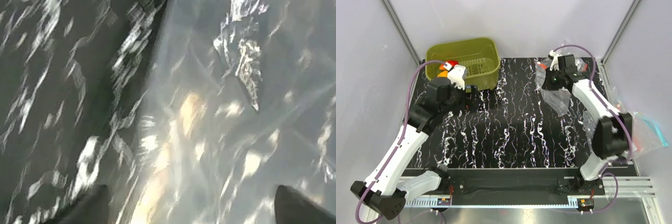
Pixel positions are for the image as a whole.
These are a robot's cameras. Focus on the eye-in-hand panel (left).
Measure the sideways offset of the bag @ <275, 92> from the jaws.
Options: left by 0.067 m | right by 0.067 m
right by 0.067 m
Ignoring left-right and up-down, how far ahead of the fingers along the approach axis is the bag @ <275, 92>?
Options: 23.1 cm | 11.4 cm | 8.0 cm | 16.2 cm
16.2 cm
